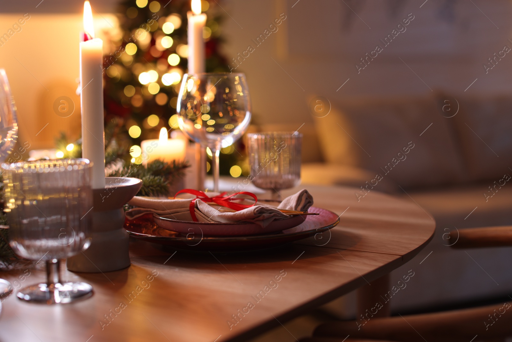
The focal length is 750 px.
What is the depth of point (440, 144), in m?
2.407
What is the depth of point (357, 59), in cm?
310.9
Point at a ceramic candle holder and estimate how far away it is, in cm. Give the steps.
Position in the image: (107, 228)
Edges: (94, 272), (123, 177)
Span in pixels = sqrt((123 - 94)^2 + (272 - 177)^2) = 99 px
Physical span: about 11.0 cm
Distance from the camera = focal length * physical span / span in pixels = 750 * 11.0 / 99 = 83.3 cm
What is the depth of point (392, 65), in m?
3.168
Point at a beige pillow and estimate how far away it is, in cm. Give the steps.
Position in the image: (393, 140)
Edges: (315, 122), (460, 157)
Span in pixels = sqrt((460 - 315)^2 + (157 - 122)^2) = 149 px
Physical span: about 46.9 cm
Distance from the camera = focal length * physical span / span in pixels = 750 * 46.9 / 149 = 236.1 cm
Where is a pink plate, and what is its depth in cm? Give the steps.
Position in the image: (236, 242)
Edges: (130, 236), (338, 222)
Span in pixels = sqrt((338 - 130)^2 + (236 - 222)^2) = 208 px
Physical span: about 24.5 cm
Distance from the camera = focal length * physical span / span in pixels = 750 * 24.5 / 208 = 88.3 cm
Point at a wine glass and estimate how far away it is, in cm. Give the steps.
Position in the image: (214, 112)
Edges: (213, 72), (216, 190)
Span in pixels = sqrt((216 - 213)^2 + (190 - 72)^2) = 118 px
Physical span: about 16.6 cm
Distance from the camera = focal length * physical span / span in pixels = 750 * 16.6 / 118 = 105.5 cm
